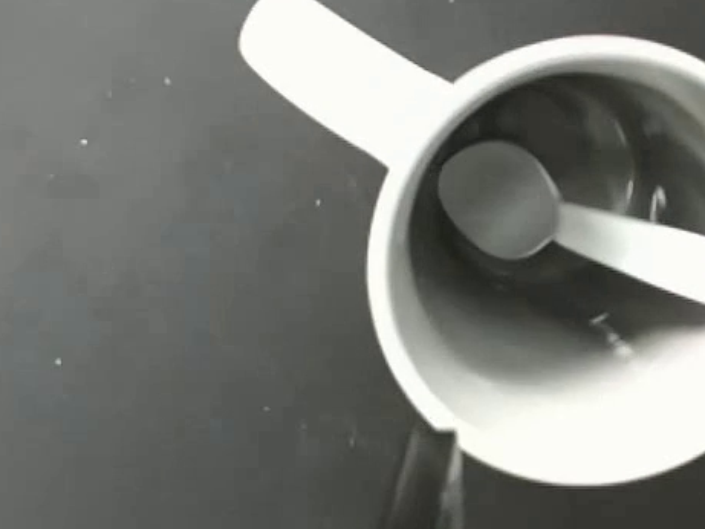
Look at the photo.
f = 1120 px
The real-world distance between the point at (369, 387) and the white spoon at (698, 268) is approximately 145 millimeters.
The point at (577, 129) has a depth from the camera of 314 millimeters.
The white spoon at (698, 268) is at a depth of 226 millimeters.
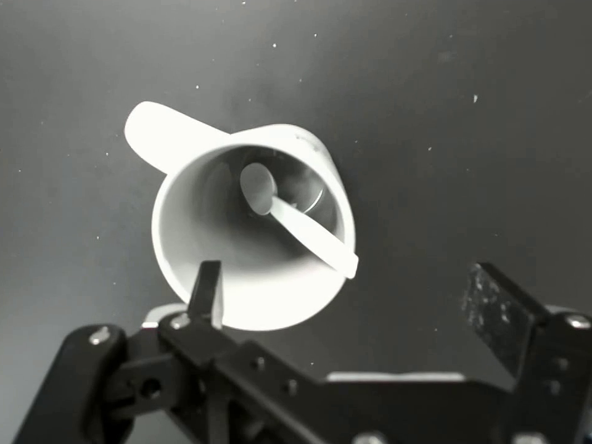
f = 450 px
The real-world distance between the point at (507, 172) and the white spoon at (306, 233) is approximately 161 millimeters.
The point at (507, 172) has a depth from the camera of 300 millimeters.
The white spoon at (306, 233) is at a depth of 211 millimeters.
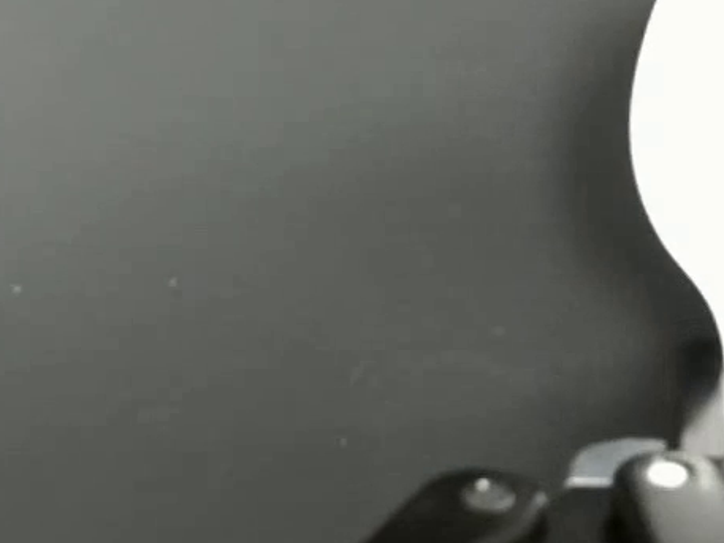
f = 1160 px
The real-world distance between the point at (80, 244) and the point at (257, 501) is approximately 47 millimeters.
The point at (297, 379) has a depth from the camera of 182 millimeters.
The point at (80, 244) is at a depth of 185 millimeters.
